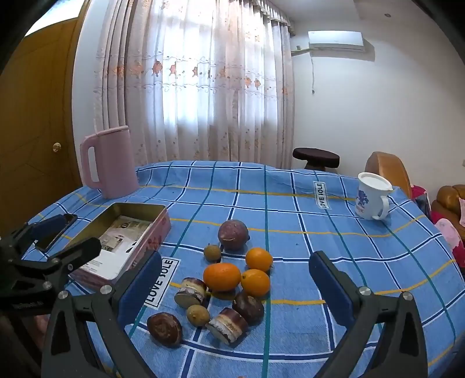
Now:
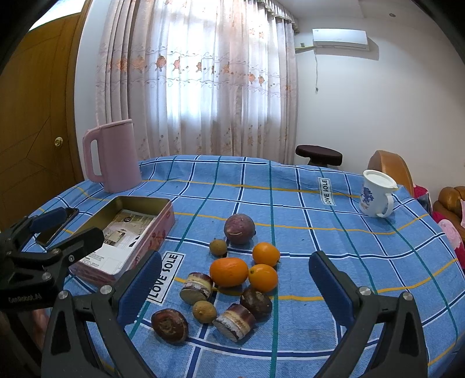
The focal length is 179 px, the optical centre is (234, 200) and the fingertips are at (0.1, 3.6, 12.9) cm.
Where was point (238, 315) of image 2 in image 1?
[230, 319]
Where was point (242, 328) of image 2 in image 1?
[233, 331]
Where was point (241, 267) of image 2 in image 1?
[234, 272]
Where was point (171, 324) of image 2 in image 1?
[166, 328]
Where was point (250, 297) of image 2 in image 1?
[242, 301]
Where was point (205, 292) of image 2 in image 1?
[199, 296]
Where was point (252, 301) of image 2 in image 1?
[244, 305]
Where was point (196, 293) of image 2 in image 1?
[190, 298]
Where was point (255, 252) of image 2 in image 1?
[248, 257]
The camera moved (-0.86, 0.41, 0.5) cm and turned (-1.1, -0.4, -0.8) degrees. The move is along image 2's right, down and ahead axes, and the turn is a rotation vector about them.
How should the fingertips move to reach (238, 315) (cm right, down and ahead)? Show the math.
Same point in image 1: (230, 319)
Lens distortion: too large to triangulate
Depth by eye ≈ 14.9 cm
Right of the camera ≈ 0.4 cm
Down from the camera ≈ 11.2 cm
Offset = (right, down, depth) - fingertips = (0.4, 11.2, 14.9) - (0.1, 3.6, 12.9) = (0.3, 7.6, 2.0) cm
Would the fingertips close on that exact spot? no
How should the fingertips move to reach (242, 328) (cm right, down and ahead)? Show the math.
Same point in image 1: (233, 331)
Lens distortion: too large to triangulate
Depth by eye ≈ 13.9 cm
Right of the camera ≈ 0.8 cm
Down from the camera ≈ 12.2 cm
Offset = (right, down, depth) - fingertips = (0.8, 12.2, 13.9) - (0.1, 3.6, 12.9) = (0.7, 8.6, 1.0) cm
Would the fingertips close on that exact spot? no
